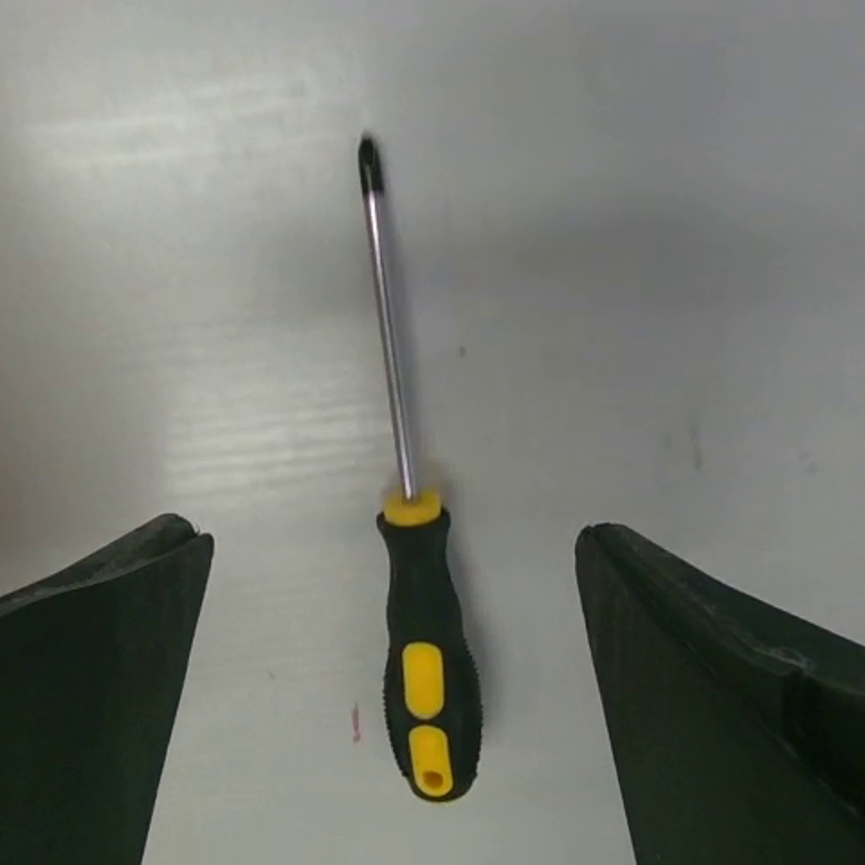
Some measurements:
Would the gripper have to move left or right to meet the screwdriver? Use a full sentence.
Measured against the claw, the screwdriver lies right.

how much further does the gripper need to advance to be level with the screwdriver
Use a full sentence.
The screwdriver lies ahead of the gripper tips, along the gripper axis, by 0.5 cm.

